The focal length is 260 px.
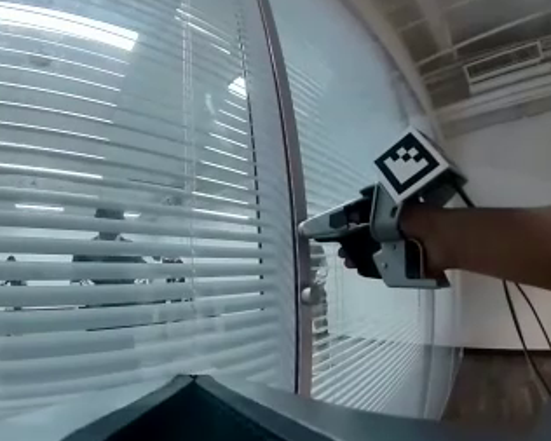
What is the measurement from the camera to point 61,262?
166 millimetres

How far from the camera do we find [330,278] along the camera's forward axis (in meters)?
0.47

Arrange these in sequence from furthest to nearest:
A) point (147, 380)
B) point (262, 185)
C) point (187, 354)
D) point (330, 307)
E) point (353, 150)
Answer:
point (353, 150), point (330, 307), point (262, 185), point (187, 354), point (147, 380)

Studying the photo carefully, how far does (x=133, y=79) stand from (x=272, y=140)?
0.735 ft

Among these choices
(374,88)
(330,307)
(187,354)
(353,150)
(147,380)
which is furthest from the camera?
(374,88)

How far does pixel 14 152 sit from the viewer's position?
148 mm

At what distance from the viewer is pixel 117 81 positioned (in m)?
0.24

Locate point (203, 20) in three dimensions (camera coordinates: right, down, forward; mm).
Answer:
(-91, -319, 361)

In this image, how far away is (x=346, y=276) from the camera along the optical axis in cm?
52.3

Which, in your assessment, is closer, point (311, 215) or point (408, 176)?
point (408, 176)

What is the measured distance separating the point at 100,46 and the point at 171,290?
28.5 centimetres

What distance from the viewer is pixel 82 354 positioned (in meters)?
0.16

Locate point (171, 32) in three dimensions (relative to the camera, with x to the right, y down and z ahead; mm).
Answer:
(-123, -264, 308)

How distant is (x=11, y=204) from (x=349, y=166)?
611 millimetres

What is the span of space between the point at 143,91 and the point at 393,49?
184.3 cm

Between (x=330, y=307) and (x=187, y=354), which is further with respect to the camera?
(x=330, y=307)

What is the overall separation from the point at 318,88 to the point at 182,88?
1.217 ft

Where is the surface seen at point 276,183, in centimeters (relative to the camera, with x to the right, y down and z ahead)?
(0.2, -5.5, 40.2)

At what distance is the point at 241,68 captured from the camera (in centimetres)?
40.1

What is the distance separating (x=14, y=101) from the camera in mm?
151

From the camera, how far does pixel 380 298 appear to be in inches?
26.04

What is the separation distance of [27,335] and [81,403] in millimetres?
77
